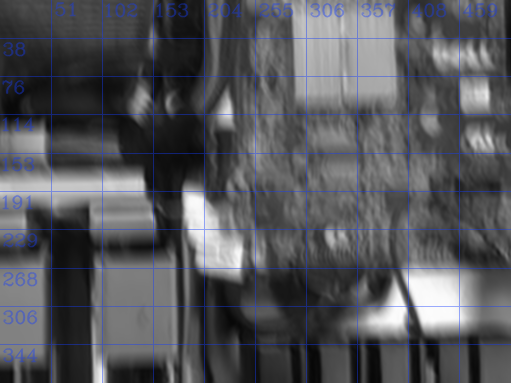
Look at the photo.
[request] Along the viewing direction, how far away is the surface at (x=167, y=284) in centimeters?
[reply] 19.6
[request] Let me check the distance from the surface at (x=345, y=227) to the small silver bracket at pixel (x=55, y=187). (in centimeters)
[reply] 18.4
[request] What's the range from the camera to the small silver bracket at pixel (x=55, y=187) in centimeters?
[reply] 19.0
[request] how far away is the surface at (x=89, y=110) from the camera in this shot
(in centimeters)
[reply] 34.3
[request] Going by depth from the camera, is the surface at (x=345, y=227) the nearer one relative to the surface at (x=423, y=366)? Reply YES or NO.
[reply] NO.
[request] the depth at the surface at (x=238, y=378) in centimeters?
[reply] 34.2
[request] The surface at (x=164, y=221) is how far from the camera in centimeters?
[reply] 20.2
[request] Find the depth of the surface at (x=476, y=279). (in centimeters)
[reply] 37.1
